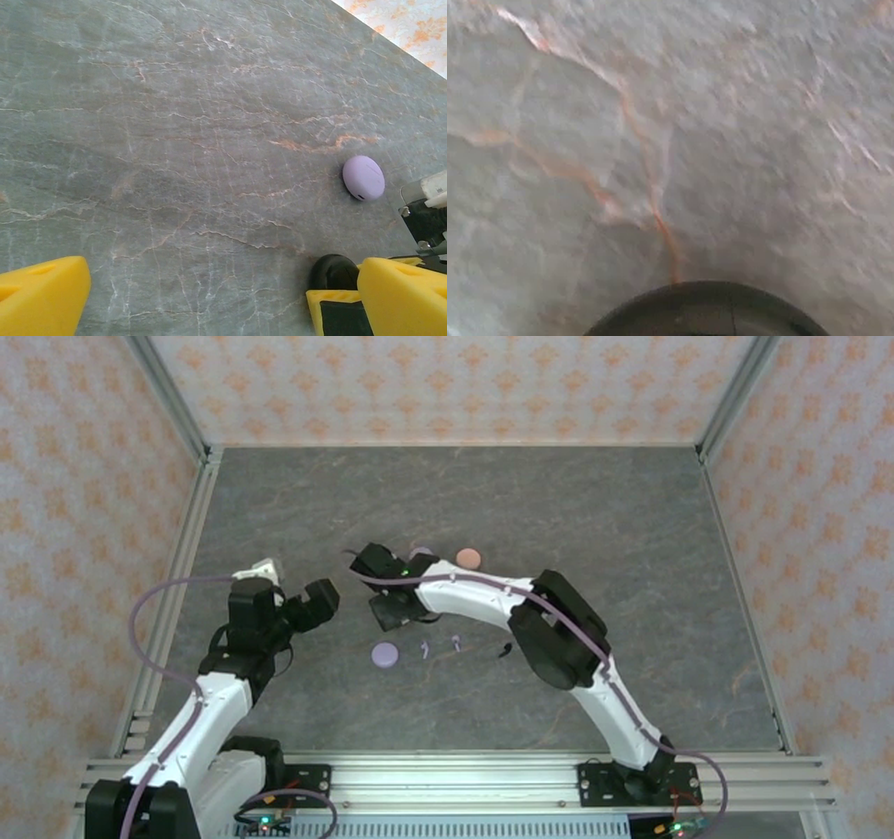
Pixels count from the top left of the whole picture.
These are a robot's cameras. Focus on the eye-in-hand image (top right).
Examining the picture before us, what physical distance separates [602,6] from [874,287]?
66mm

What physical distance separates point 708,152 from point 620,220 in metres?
0.02

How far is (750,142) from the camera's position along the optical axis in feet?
0.31

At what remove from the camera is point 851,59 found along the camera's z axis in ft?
0.30

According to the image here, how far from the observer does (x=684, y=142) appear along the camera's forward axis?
0.309ft

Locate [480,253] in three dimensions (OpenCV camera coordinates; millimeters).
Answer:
(-32, 15, 96)

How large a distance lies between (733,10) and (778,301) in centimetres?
4.8

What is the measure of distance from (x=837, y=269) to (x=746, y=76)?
0.04m

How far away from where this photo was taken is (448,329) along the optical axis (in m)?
0.10

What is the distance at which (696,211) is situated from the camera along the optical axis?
0.308 ft

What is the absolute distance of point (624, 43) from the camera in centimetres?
9.6

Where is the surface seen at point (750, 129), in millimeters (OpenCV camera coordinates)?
(13, -6, 94)

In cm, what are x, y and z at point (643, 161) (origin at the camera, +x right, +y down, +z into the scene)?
(-0.4, -0.1, 9.5)

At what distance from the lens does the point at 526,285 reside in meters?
0.10

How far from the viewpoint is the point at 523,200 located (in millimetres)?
96

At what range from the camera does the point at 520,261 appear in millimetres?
96

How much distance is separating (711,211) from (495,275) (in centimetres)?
3.8
